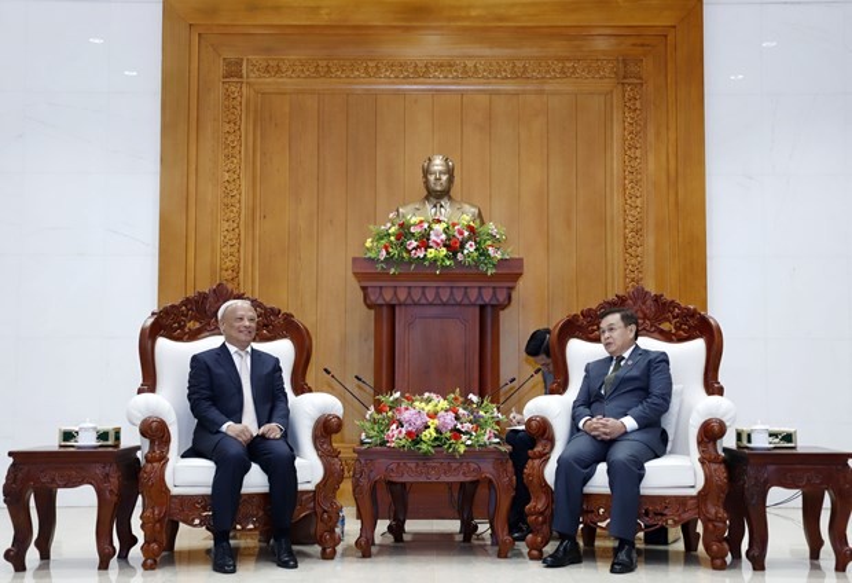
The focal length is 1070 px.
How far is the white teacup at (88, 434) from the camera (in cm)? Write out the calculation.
Edge pixels: (87, 421), (87, 447)
Real size ≈ 11.9 cm
Apparent size = 447 − 421 = 26 px
Depth = focal length × real size / apparent size = 1070 × 11.9 / 26 = 489.7 cm
